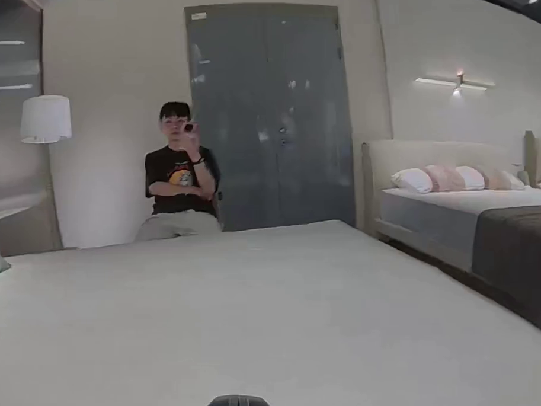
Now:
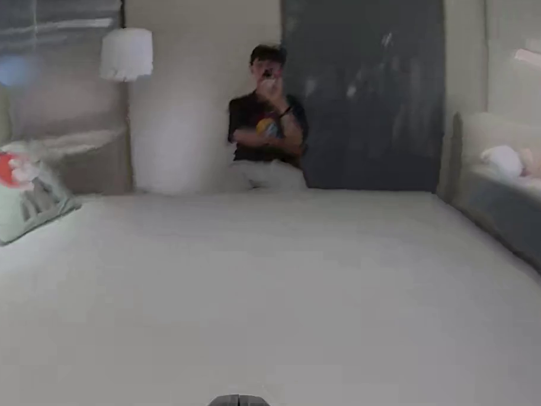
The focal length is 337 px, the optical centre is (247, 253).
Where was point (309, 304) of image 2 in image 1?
[215, 323]
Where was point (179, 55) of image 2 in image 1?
[97, 116]
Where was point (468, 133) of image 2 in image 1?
[376, 159]
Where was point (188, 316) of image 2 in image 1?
[109, 345]
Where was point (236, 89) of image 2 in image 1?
[149, 146]
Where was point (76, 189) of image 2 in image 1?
[4, 252]
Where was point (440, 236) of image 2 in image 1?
[342, 253]
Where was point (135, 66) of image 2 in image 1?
[54, 131]
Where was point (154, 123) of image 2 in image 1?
[77, 185]
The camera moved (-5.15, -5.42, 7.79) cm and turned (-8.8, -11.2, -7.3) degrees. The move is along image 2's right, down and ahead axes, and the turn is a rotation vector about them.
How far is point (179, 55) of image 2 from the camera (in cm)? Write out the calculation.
Match in image 1: (97, 116)
Lens distortion: too large to triangulate
Depth ≈ 252.3 cm
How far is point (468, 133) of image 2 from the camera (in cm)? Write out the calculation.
Match in image 1: (376, 159)
Lens distortion: too large to triangulate
Depth ≈ 229.6 cm
